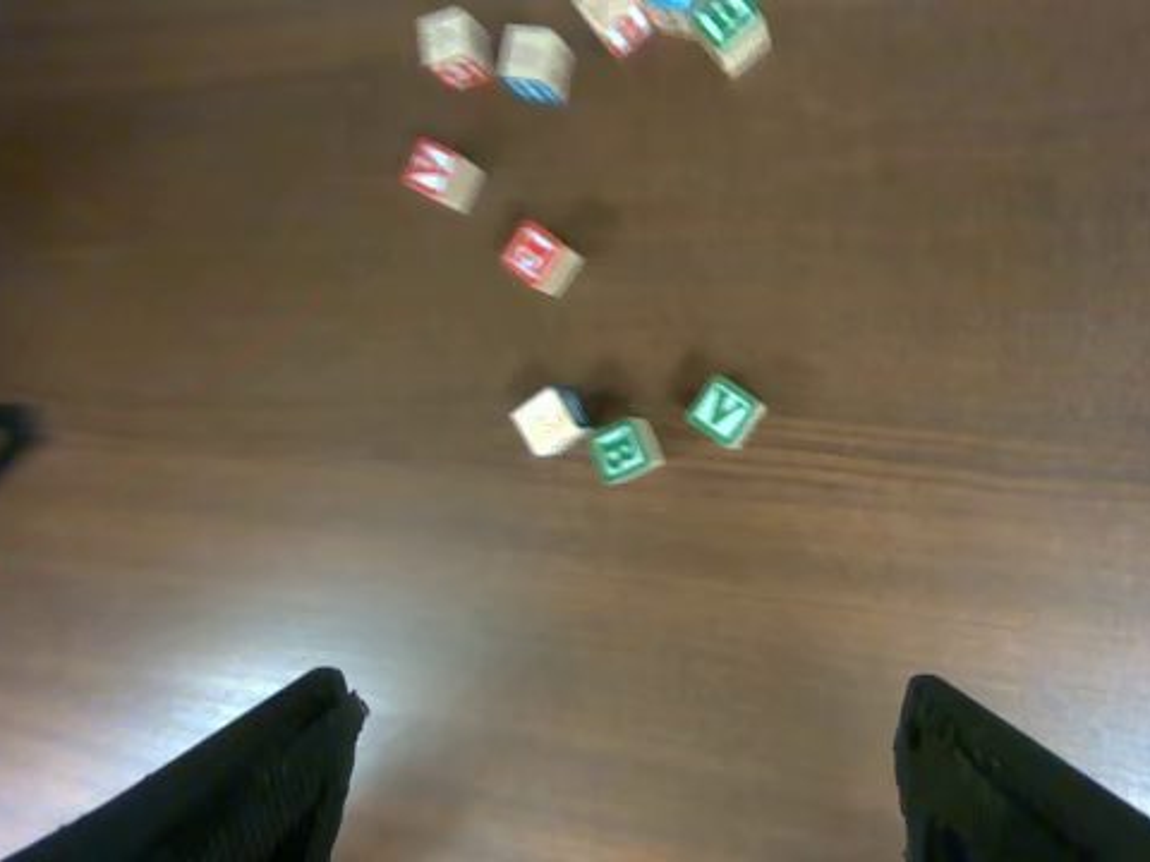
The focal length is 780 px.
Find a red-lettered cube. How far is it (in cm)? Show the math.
Position in the image: (540, 259)
Edges: (512, 241), (572, 281)
Span in pixels = √((572 − 512)² + (281 − 241)²) = 72 px
Actual span ≈ 4.3 cm
Distance from the camera = focal length × actual span / span in pixels = 780 × 4.3 / 72 = 46.6 cm
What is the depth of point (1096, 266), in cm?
39.8
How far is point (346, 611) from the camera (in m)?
0.53
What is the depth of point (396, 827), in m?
0.52
